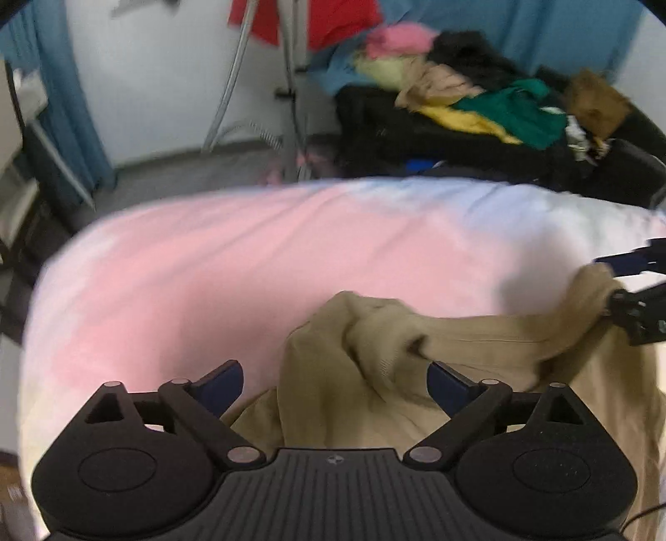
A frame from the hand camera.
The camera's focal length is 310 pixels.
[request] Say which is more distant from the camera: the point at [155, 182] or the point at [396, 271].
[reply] point at [155, 182]
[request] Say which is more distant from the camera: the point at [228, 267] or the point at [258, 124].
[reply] point at [258, 124]
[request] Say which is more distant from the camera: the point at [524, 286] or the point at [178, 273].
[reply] point at [524, 286]
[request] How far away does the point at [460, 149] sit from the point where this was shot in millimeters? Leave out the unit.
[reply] 678
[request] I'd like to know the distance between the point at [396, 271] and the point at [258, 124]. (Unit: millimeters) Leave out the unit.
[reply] 1217
